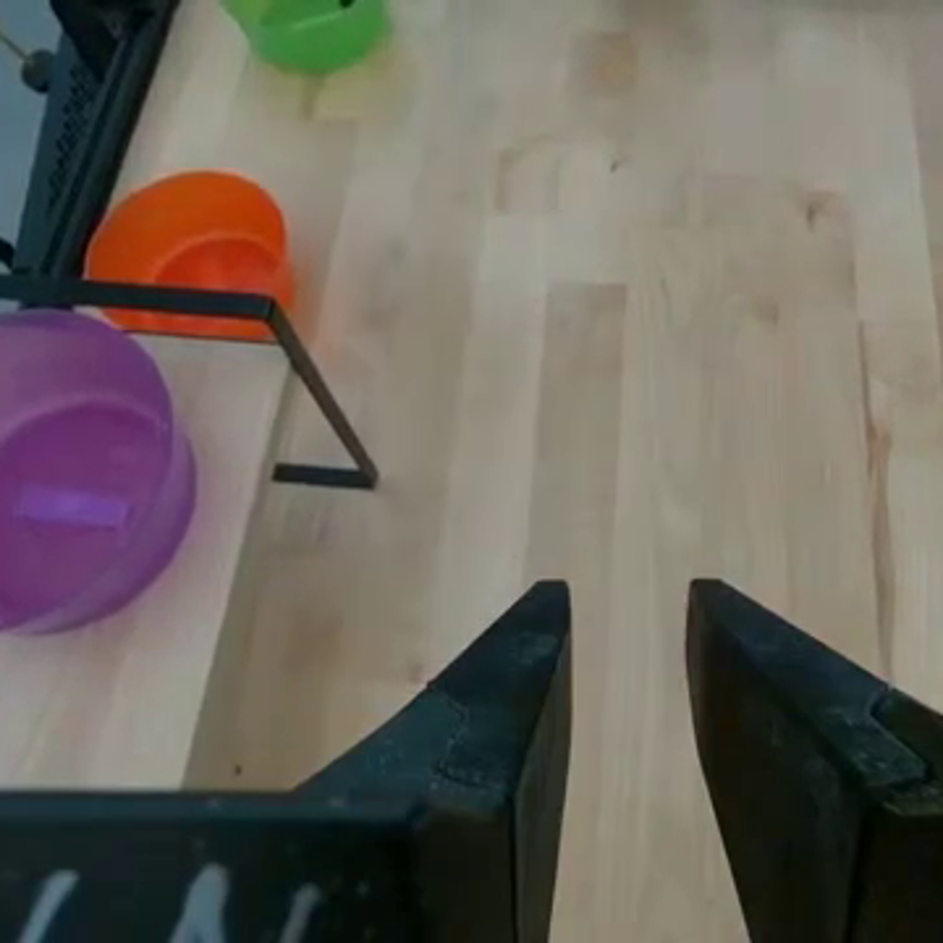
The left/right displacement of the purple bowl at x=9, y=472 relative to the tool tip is 8.8 in left.
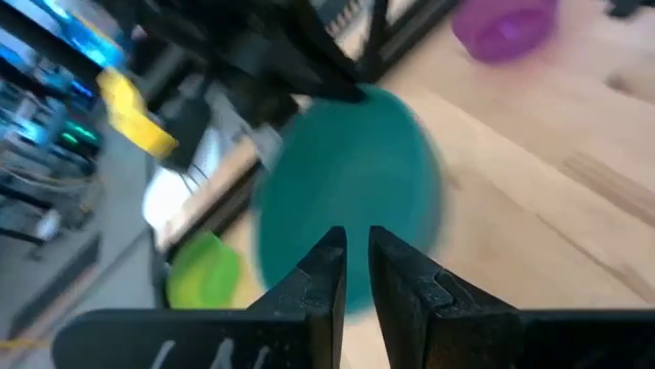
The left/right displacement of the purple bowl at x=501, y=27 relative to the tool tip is 8.3 in right.
